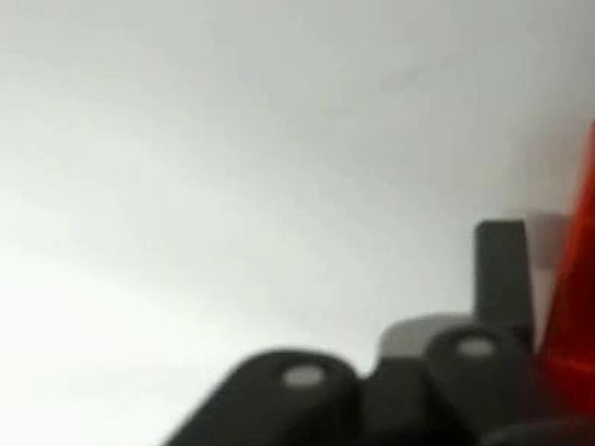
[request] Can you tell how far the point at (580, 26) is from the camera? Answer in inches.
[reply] That's 6.0 in.
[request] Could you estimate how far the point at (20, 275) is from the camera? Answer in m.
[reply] The camera is 0.197 m from the point at (20, 275).
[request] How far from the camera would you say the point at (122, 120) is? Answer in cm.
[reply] Depth: 17.9 cm.
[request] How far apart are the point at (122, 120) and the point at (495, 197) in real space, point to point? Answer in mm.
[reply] Somewhere around 59 mm.
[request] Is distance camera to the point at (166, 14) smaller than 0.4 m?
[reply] yes
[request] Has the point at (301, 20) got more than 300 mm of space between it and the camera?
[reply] no
